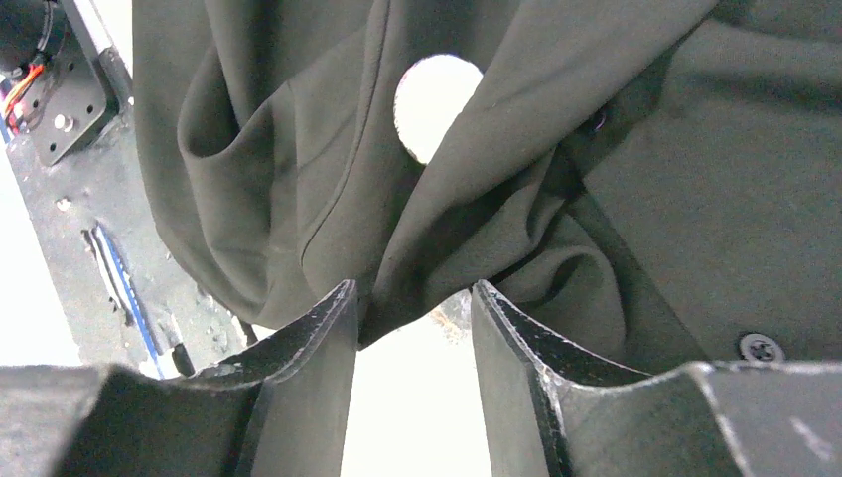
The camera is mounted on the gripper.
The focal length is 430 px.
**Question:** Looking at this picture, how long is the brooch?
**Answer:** around 3.7cm

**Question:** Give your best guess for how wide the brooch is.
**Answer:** The brooch: about 2.5cm.

